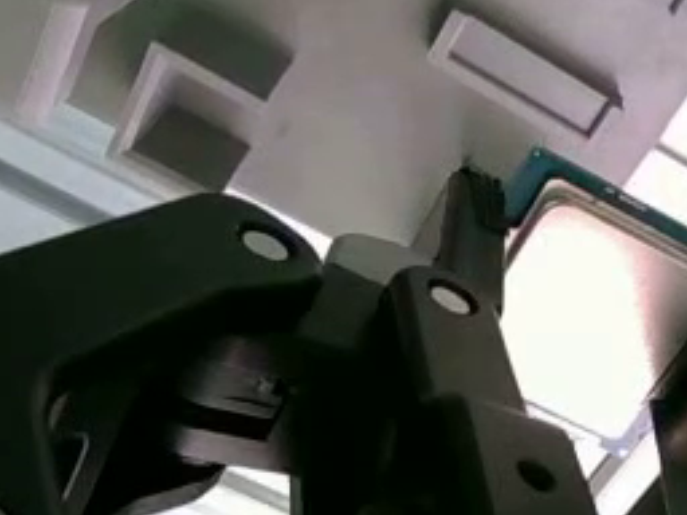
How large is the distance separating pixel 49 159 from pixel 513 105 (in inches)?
6.07

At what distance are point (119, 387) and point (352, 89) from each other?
0.244 metres

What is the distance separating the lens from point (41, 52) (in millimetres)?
195

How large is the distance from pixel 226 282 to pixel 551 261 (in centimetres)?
5.8

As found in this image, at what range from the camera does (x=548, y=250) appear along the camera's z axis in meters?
0.147

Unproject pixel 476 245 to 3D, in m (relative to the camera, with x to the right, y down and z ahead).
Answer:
(0.017, -0.002, 0.133)

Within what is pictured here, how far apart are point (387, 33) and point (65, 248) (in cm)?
23.5

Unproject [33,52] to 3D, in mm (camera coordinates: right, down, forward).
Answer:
(-51, -34, 195)

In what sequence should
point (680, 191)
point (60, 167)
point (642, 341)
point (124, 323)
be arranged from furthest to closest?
point (60, 167) → point (680, 191) → point (642, 341) → point (124, 323)

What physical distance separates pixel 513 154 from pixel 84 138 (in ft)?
0.454

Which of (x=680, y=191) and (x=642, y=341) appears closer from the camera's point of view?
(x=642, y=341)

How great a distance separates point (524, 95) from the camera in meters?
0.317

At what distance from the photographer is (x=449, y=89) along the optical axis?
1.077 ft

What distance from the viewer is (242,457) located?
4.59 inches

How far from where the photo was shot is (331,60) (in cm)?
33.1

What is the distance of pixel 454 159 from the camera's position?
0.339 m

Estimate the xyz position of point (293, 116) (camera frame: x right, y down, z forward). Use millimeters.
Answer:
(-14, -43, 341)

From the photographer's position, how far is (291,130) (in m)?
0.343

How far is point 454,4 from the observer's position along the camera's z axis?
31.7 cm

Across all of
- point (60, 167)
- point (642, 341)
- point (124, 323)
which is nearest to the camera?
point (124, 323)

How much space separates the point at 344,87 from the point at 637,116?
0.294 ft

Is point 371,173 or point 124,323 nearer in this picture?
point 124,323
